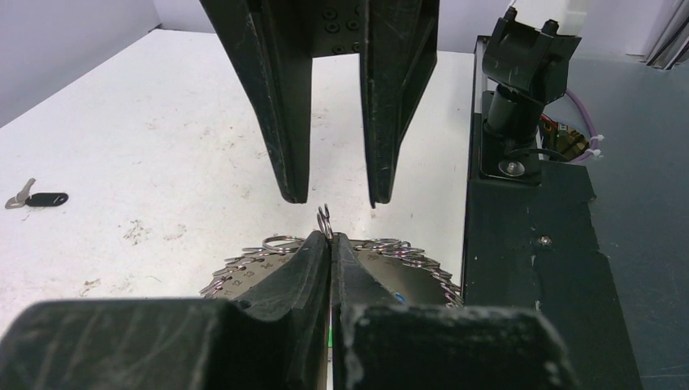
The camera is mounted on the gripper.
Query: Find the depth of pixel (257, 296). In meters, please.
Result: The depth is 0.081 meters.
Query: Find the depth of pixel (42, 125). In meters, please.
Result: The depth is 0.540 meters.
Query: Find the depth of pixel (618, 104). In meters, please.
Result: The depth is 0.523 meters.
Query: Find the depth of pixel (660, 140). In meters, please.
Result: The depth is 0.463 meters.
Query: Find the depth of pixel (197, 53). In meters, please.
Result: The depth is 0.697 meters.
